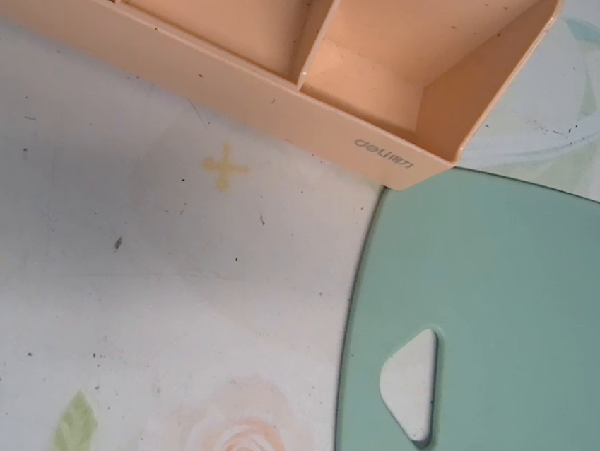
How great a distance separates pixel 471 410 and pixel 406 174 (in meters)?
0.127

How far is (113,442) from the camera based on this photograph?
20.2cm

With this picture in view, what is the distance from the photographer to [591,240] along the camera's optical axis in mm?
323

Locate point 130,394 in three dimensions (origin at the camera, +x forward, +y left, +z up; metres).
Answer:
(0.207, 0.077, -0.071)

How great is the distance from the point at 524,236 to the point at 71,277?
0.257 m

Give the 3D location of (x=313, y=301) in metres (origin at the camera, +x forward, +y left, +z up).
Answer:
(0.246, -0.005, -0.037)

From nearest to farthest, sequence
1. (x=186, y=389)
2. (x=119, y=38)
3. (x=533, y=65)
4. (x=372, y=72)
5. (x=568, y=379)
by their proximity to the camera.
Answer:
(x=119, y=38) → (x=186, y=389) → (x=372, y=72) → (x=568, y=379) → (x=533, y=65)

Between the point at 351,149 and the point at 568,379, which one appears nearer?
the point at 351,149

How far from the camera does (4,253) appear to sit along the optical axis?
7.70 inches

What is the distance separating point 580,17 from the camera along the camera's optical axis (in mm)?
352

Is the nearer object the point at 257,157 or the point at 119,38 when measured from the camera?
the point at 119,38

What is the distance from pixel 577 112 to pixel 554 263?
101 mm

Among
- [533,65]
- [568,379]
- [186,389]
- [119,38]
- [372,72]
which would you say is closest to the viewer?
[119,38]

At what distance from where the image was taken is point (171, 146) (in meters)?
0.229

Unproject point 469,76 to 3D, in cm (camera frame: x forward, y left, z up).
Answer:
(24.2, -8.1, 6.8)

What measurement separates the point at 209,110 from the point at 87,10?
72 mm

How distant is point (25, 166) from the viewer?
8.00 inches

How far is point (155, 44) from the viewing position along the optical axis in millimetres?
194

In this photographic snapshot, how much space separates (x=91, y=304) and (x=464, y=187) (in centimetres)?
21.5

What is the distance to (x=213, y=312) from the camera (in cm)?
22.6

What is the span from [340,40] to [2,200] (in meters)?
0.182

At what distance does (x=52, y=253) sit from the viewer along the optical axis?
0.203 meters
